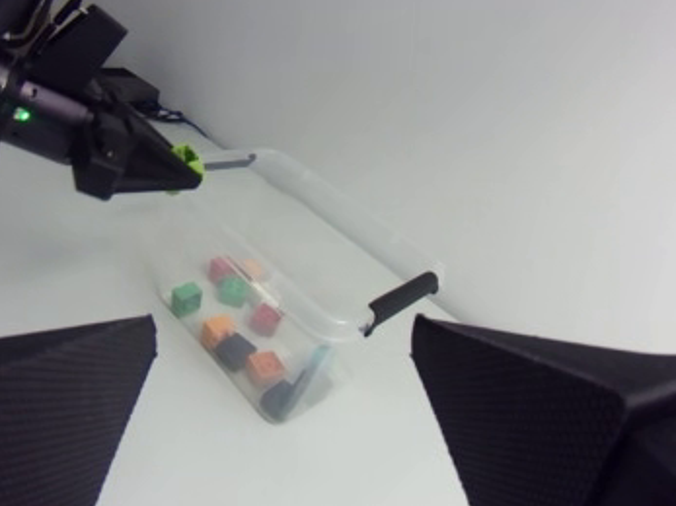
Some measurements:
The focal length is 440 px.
hey which is further back, the container at pixel [334, 211] or the bricks at pixel [221, 324]
Reply in plain English. Of the container at pixel [334, 211] and the bricks at pixel [221, 324], the one with the larger depth is the container.
Would the spot at [209, 390] be more than 80cm from the camera in this shot? No
Estimate how far from the lens the spot at [630, 222] is. Reply in plain English. The camera sees the spot at [630, 222] at a depth of 51.4cm.
